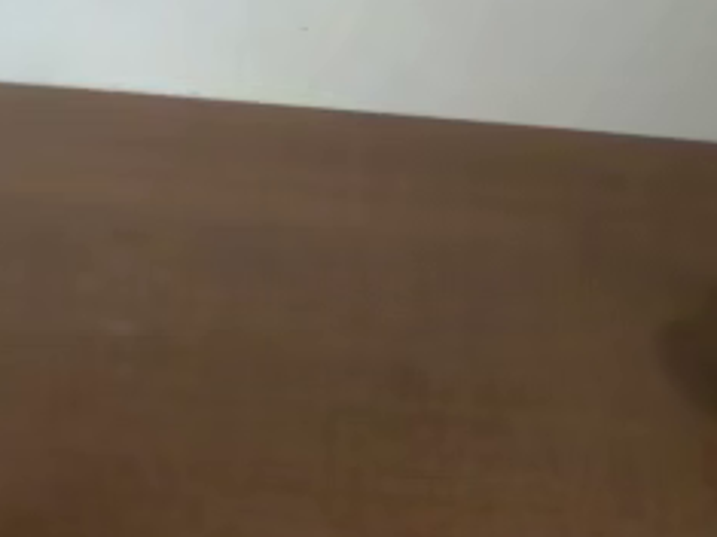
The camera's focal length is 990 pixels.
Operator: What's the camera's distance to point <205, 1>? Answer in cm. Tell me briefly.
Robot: The range from the camera to point <205, 1> is 60 cm.
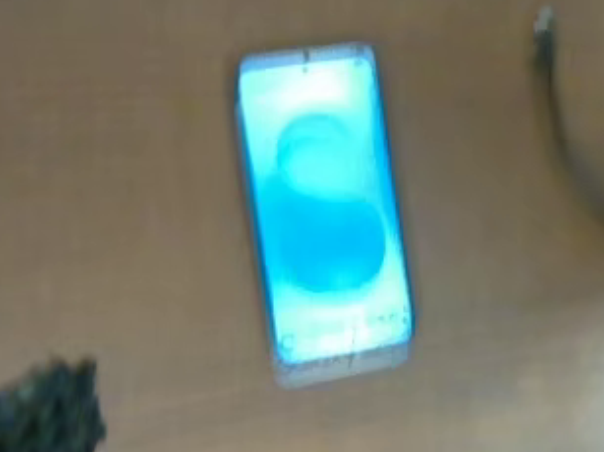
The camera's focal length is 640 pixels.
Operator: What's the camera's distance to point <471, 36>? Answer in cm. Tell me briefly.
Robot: The range from the camera to point <471, 36> is 35 cm.
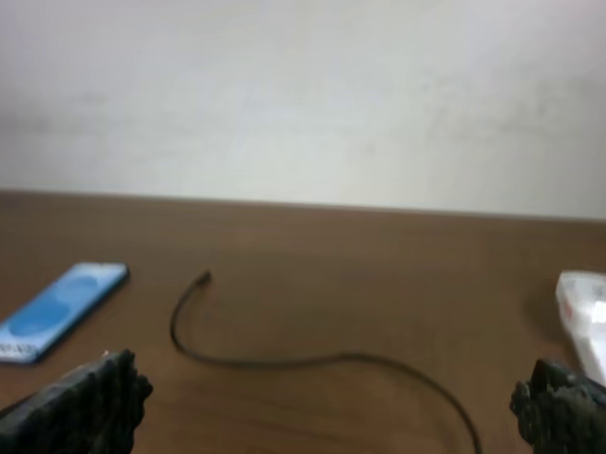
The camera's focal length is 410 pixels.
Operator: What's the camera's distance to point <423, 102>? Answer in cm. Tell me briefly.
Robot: The range from the camera to point <423, 102> is 56 cm.
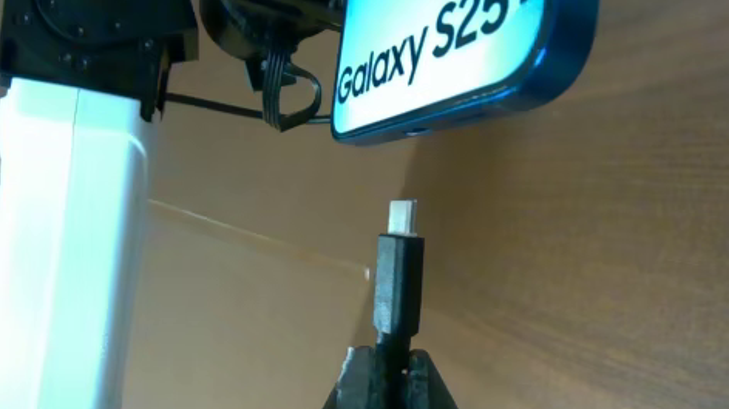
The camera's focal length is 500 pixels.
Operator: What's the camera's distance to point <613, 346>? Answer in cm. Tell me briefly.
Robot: The range from the camera to point <613, 346> is 39 cm.
